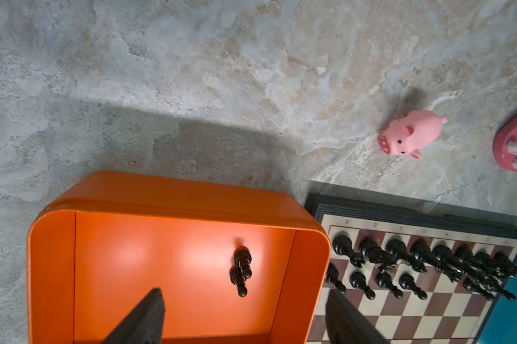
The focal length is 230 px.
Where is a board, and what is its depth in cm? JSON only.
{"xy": [431, 328], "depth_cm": 27.7}
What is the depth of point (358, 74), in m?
0.196
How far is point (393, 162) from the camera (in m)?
0.226
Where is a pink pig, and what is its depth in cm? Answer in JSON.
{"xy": [416, 130], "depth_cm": 18.7}
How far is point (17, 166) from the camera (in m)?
0.162
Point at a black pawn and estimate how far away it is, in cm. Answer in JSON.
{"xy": [356, 279], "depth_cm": 22.6}
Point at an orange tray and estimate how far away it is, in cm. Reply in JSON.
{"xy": [131, 233], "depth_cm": 18.7}
